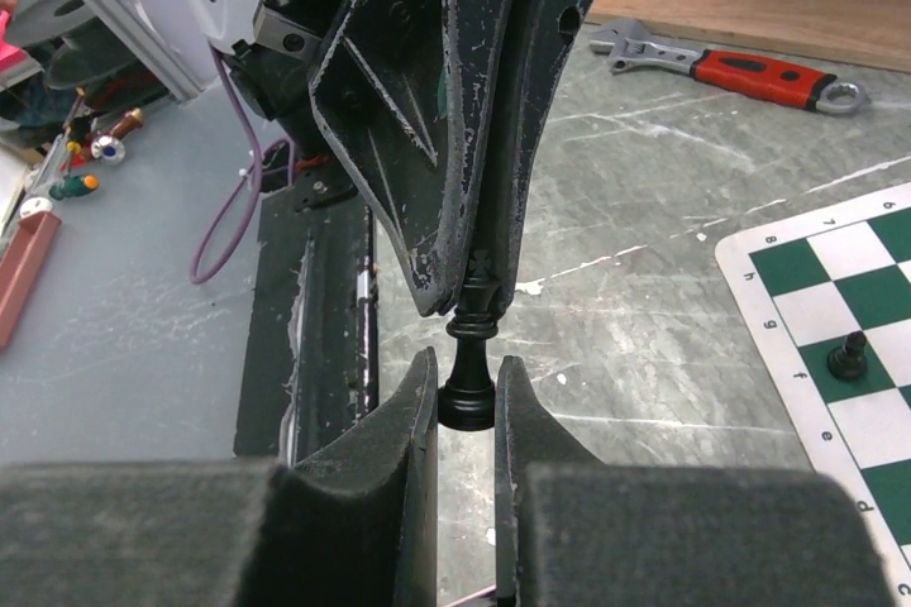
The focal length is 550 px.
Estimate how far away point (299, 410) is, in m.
0.42
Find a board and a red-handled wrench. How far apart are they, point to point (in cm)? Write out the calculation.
Board: pixel (893, 266), depth ≈ 33.1 cm
Red-handled wrench: pixel (774, 81), depth ≈ 42.7 cm
Difference across the image ≈ 15.3 cm
Depth difference = 42.7 - 33.1 = 9.6 cm
Total distance = √(difference across the image² + depth difference²) = √(15.3² + 9.6²) = 18.1 cm
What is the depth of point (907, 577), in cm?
25.2
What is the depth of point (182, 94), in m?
0.80
